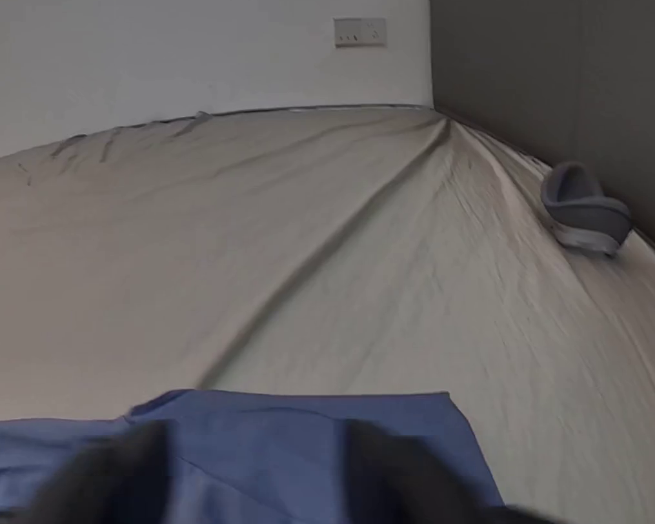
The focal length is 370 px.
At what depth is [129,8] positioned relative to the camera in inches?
35.76

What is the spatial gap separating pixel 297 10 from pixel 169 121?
1.917 feet

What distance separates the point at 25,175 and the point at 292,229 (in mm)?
896

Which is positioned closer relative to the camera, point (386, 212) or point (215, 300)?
point (215, 300)

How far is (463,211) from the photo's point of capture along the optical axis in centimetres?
49.7

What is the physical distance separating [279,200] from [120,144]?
27.51 inches

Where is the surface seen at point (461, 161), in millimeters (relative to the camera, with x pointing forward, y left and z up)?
(673, -264, 193)

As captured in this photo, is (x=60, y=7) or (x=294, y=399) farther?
(x=60, y=7)

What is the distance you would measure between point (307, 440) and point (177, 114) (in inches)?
48.93

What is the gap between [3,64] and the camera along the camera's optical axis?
0.872 metres

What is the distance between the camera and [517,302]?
335 millimetres

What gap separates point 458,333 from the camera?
305 mm

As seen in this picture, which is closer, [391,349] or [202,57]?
[391,349]

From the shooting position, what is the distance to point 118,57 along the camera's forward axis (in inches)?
39.06

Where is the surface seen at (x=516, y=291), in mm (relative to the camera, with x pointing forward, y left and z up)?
(349, -196, -29)

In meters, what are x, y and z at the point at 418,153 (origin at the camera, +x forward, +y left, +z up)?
(0.696, -0.184, 0.212)

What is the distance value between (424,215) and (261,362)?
0.309 metres

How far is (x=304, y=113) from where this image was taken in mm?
1066

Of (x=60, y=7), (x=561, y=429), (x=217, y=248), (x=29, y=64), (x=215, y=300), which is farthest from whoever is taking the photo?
(x=29, y=64)

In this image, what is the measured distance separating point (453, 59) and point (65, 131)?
138.3 centimetres

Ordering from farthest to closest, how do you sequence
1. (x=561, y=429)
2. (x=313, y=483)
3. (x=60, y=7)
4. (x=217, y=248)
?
(x=60, y=7) → (x=217, y=248) → (x=561, y=429) → (x=313, y=483)

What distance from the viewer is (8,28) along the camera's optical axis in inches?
31.68

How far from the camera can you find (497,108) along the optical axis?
0.798m
